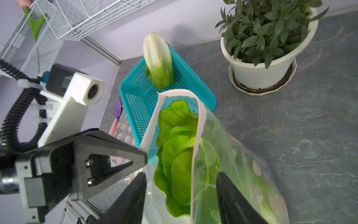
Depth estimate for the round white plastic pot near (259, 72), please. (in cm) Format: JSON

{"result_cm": 26.7}

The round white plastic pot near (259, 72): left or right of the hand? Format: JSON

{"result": "right"}

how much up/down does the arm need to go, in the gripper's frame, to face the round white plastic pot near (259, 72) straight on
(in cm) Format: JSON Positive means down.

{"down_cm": -3.4}

